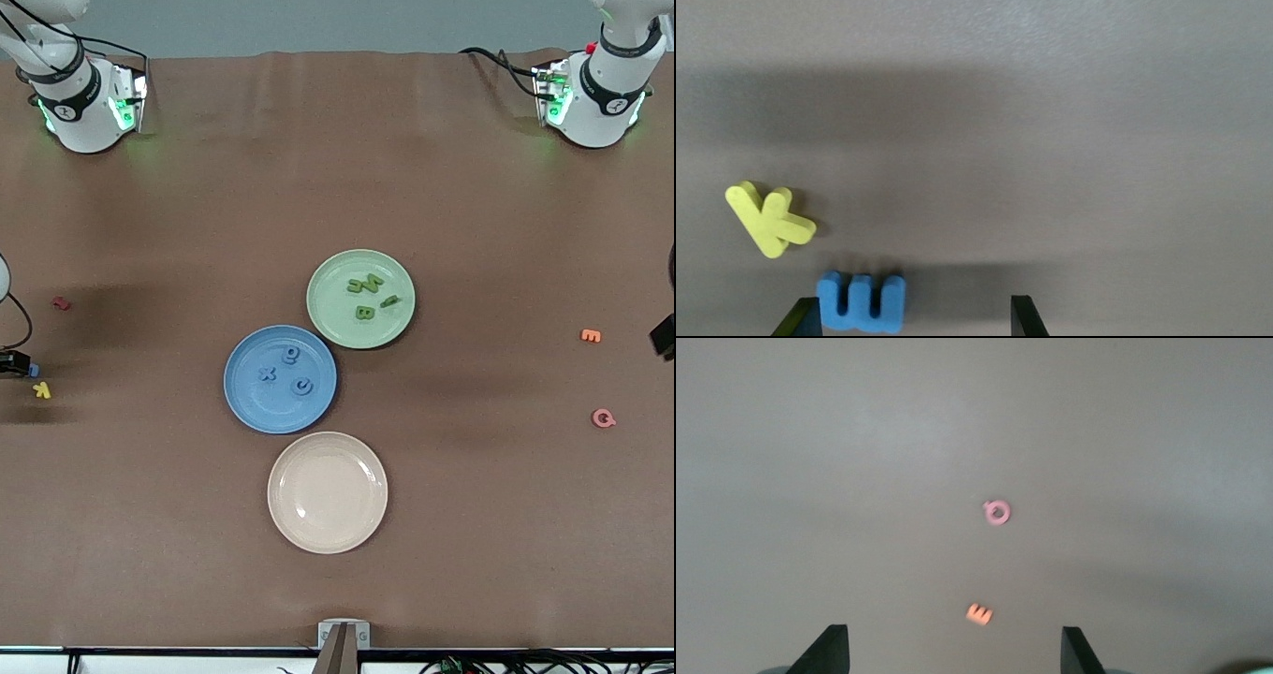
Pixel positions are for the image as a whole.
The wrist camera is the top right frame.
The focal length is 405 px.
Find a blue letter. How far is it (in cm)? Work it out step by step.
Pixel: (860, 302)
Edge pixels: (859, 330), (862, 275)
Size in pixels = sqrt((862 - 859)^2 + (330 - 275)^2) = 55 px
Actual size: about 2.4 cm
Distance from the camera = focal length * actual size / size in pixels = 405 * 2.4 / 55 = 17.7 cm
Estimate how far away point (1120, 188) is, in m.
0.163
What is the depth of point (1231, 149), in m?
0.159
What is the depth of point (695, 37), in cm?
14.8
